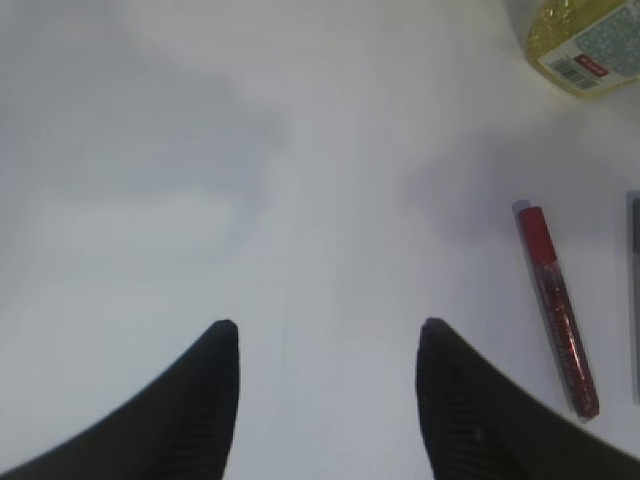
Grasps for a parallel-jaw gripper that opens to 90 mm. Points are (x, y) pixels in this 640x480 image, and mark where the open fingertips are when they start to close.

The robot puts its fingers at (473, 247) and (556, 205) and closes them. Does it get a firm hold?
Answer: No

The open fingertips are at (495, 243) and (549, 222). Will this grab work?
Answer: No

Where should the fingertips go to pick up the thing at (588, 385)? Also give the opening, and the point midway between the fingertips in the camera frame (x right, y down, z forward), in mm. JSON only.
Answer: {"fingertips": [[525, 320], [582, 302]], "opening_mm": 37, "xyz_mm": [138, 52, 293]}

